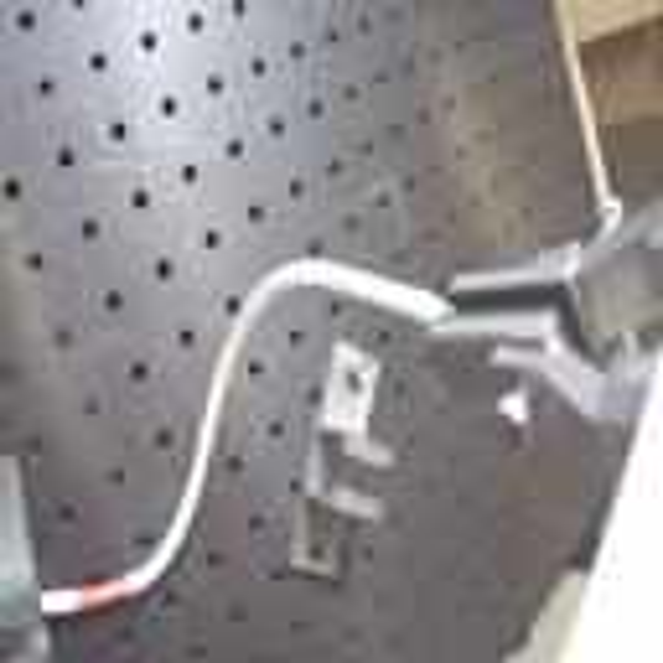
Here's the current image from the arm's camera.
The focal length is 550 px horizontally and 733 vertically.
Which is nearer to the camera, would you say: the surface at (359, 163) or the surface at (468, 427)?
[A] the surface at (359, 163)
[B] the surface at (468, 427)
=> A
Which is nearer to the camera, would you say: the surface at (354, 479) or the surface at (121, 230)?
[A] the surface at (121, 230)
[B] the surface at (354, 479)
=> A
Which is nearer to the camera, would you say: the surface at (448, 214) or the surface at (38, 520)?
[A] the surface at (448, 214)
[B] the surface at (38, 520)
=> B
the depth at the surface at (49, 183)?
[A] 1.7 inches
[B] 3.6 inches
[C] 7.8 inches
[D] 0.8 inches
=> C
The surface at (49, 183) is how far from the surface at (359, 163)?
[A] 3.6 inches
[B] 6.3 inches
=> B
